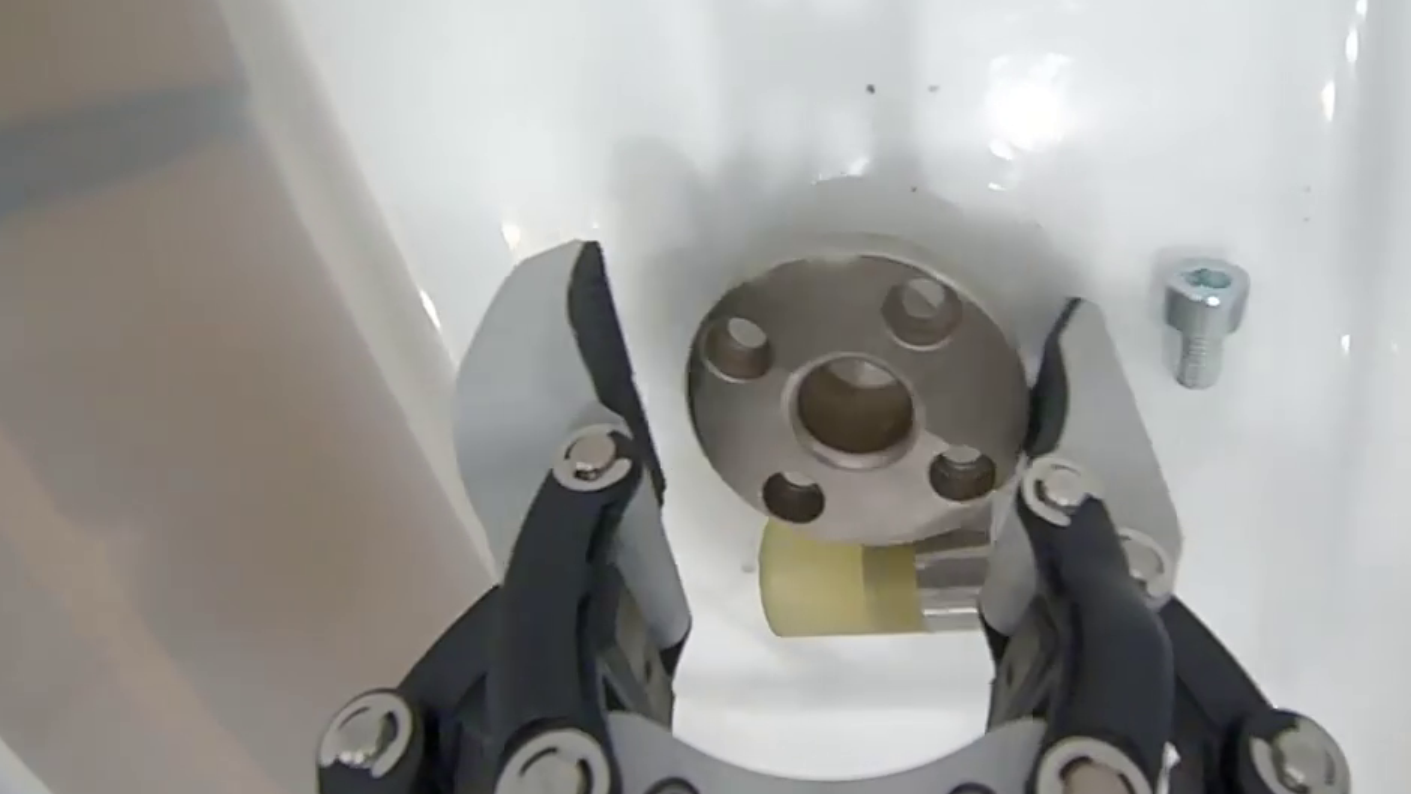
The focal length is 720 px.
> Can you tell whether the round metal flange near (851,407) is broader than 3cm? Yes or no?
Yes
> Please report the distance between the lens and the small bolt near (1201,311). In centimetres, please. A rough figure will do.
Approximately 11cm
